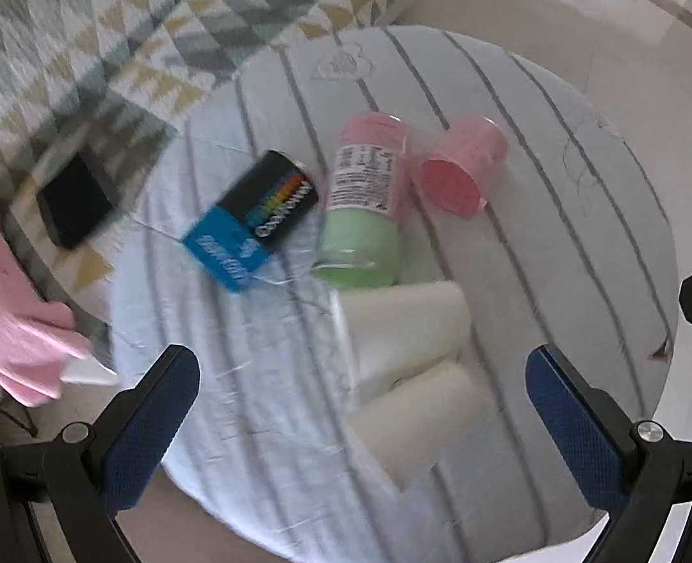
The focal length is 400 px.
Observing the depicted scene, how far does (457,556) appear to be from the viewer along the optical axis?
26.2 cm

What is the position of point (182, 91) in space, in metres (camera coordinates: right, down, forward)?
(-0.426, -0.472, 0.860)

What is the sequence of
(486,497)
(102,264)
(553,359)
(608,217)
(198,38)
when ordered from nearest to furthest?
(553,359) < (486,497) < (608,217) < (102,264) < (198,38)

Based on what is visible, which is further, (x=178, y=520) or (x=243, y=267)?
(x=178, y=520)

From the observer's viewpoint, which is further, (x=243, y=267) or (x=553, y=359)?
(x=243, y=267)

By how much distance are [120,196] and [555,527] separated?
0.963m

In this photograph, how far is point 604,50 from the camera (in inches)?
49.97

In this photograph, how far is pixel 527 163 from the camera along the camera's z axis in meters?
0.346

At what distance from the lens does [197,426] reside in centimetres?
30.8

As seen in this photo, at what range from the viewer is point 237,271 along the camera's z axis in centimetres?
29.9

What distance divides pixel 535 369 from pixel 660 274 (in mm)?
328

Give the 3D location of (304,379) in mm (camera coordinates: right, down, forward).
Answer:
(-34, 80, 313)

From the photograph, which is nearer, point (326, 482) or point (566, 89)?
point (326, 482)

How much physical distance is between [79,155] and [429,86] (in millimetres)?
895

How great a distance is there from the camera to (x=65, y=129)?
0.885 m

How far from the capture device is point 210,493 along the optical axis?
292mm

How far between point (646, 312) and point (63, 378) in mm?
1019

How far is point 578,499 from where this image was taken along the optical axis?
26.2 cm

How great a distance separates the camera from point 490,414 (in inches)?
11.50

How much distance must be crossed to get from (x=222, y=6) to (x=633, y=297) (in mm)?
1255

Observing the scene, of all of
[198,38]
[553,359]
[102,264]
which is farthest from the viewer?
[198,38]

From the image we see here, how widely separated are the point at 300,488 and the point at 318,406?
0.236ft

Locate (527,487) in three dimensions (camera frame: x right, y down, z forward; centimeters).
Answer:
(14.7, 17.7, 27.1)
